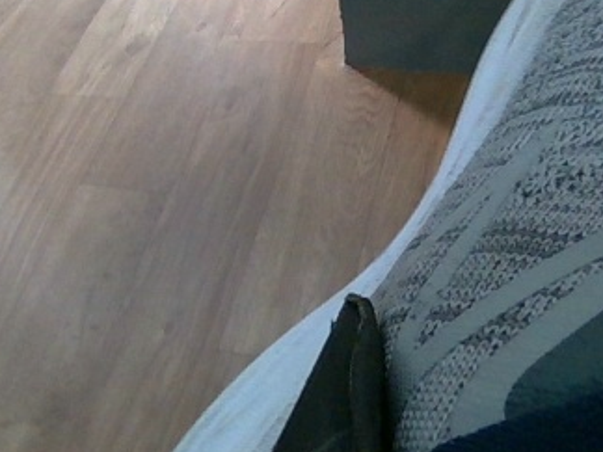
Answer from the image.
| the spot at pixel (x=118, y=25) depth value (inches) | 38 |
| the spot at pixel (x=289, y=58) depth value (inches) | 34 |
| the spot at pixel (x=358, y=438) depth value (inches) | 3 |
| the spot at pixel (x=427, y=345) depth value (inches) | 3 |
